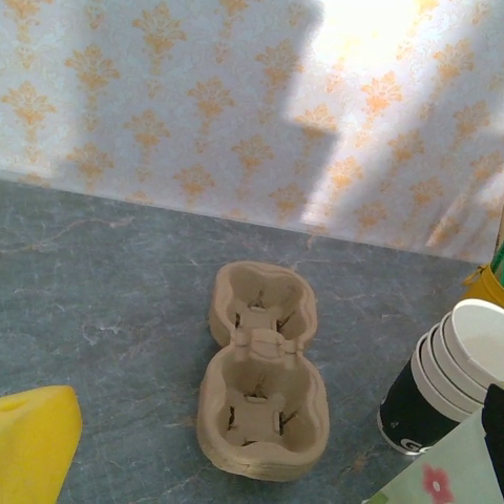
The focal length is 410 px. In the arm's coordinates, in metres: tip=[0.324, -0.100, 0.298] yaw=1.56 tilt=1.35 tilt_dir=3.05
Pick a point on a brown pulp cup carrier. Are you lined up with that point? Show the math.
Brown pulp cup carrier: pixel (263, 383)
Spot straight below the gripper: below the image
Error right in the image ≈ 0.065 m
Error up in the image ≈ 0.165 m
Image right, in the arm's axes = (cos(yaw), sin(yaw)) = (cos(1.56), sin(1.56)) = (0.011, 1.000)
Image up, in the arm's axes = (-sin(yaw), cos(yaw)) = (-1.000, 0.011)
Move = error right × image right + error up × image up = 0.065 × (0.011, 1.000) + 0.165 × (-1.000, 0.011) = (-0.164, 0.067) m
Goal = tip + move = (0.324, -0.100) + (-0.164, 0.067) = (0.160, -0.033) m
Distance to move = √((-0.164)² + 0.067²) = 0.177 m
Lined up (within 0.02 m)? 0.177 ≥ 0.02, so no
